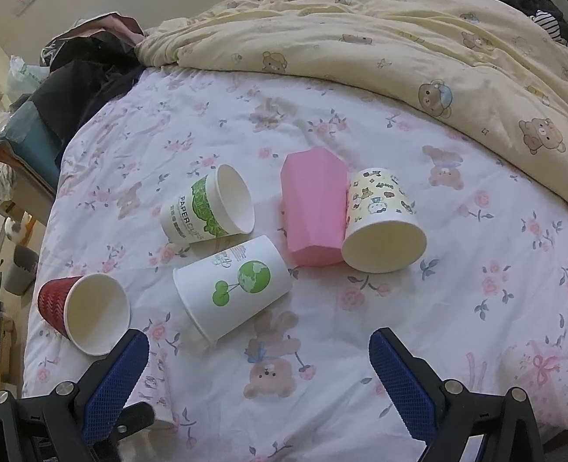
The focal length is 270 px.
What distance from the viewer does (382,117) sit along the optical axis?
1.050ft

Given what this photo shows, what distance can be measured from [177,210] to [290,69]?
33.1 cm

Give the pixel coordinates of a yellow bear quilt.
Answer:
(401, 38)

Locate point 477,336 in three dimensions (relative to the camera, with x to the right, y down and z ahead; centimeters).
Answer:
(16.1, 8.0, 16.5)

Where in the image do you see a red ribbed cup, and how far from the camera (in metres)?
[84, 314], 0.214 metres

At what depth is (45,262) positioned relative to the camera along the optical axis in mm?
304

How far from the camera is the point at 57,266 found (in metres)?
0.301

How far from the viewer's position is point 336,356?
198 millimetres

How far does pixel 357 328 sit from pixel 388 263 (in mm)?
61

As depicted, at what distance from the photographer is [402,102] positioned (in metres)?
0.331

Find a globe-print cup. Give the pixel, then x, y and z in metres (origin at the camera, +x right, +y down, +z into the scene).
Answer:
(232, 292), at (-0.037, 0.044, 0.190)

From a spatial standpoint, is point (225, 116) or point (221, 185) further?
point (225, 116)

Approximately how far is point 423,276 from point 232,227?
0.179 m

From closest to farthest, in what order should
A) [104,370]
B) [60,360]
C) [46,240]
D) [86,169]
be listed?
[104,370] → [60,360] → [46,240] → [86,169]

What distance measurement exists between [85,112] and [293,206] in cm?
86.1

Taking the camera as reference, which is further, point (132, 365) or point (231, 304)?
point (231, 304)

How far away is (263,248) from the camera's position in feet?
0.680

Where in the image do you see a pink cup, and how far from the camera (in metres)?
[313, 209], 0.224 metres

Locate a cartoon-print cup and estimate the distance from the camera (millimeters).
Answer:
[383, 222], 182 millimeters

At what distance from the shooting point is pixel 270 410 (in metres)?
0.178

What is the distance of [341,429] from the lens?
0.157 meters

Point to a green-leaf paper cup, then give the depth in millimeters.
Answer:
(208, 211), 237 millimeters

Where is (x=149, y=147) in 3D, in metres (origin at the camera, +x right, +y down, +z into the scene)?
(-0.236, -0.155, 0.421)
